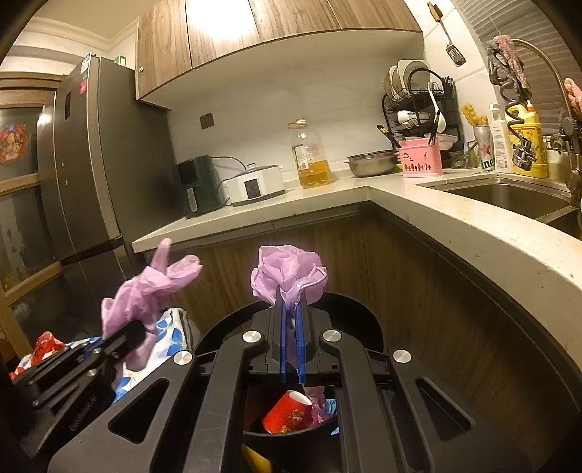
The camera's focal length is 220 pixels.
Comparing pixel [312, 374] with pixel [214, 81], the object at greater depth is pixel [214, 81].
The z-distance from the camera to pixel [321, 188] is 0.923 metres.
Comparing pixel [295, 209] with pixel [225, 112], the nearer to the camera is pixel [295, 209].
The range from the camera to pixel [262, 72] is 1.043 metres.
The distance from the camera to pixel [455, 132] is 0.741 metres.
